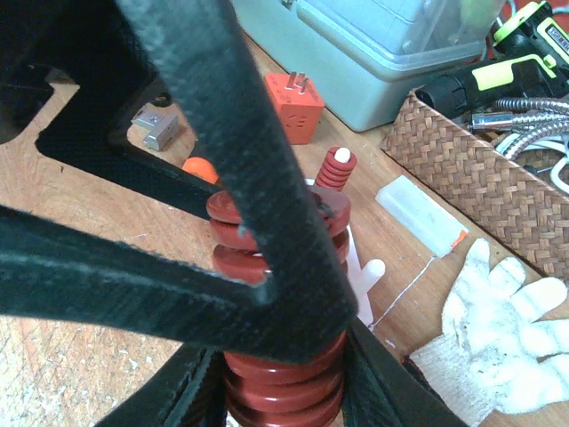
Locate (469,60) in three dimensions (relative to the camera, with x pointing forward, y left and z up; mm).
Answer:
(457, -252, 202)

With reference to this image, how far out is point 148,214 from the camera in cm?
31.6

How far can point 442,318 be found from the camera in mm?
304

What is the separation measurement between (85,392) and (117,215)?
14.5 cm

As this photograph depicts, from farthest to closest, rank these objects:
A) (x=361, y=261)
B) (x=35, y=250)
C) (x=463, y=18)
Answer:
(x=463, y=18)
(x=361, y=261)
(x=35, y=250)

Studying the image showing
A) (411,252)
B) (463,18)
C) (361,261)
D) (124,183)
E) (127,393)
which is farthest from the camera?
(463,18)

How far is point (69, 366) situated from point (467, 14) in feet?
1.680

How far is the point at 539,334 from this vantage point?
1.055ft

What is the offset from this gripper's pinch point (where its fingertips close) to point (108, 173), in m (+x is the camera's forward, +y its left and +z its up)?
(0.007, 0.053, 0.044)

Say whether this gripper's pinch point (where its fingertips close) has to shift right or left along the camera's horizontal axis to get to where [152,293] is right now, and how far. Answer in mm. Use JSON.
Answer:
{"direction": "left", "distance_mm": 18}

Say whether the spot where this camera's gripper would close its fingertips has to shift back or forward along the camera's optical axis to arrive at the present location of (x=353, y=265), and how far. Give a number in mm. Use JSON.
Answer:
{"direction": "forward", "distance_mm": 219}

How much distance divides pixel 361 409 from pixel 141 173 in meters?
0.085

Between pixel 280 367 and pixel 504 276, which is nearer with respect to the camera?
pixel 280 367

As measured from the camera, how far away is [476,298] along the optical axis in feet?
1.101

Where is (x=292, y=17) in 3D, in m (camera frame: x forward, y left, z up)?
(0.461, -0.014, 0.261)

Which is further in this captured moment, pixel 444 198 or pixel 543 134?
pixel 444 198

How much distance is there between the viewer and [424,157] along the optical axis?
1.353ft

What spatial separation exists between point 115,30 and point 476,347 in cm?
34.2

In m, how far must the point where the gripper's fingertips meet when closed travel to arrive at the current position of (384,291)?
0.251

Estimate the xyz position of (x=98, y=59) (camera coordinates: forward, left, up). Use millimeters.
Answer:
(93, 50, 41)

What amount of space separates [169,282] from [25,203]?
12.70 inches

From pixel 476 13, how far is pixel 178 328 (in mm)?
498

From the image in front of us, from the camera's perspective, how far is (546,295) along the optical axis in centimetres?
35.3

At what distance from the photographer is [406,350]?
0.954 feet

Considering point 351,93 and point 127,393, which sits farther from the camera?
point 351,93

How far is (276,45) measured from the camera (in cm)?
51.6

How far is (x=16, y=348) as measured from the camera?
0.227 m
